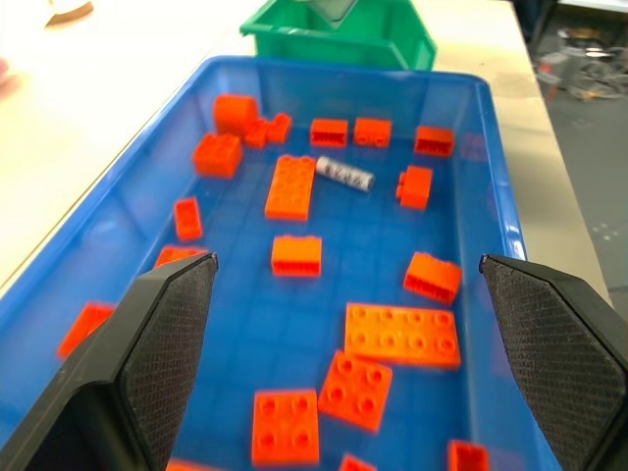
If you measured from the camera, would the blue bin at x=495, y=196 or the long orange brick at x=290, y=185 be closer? the blue bin
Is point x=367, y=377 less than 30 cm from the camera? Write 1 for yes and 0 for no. 1
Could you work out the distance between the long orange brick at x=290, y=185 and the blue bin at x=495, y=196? 14.1 cm
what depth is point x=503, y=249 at 19.0 cm
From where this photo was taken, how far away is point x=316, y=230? 27.1 cm
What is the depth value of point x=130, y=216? 23.8 cm
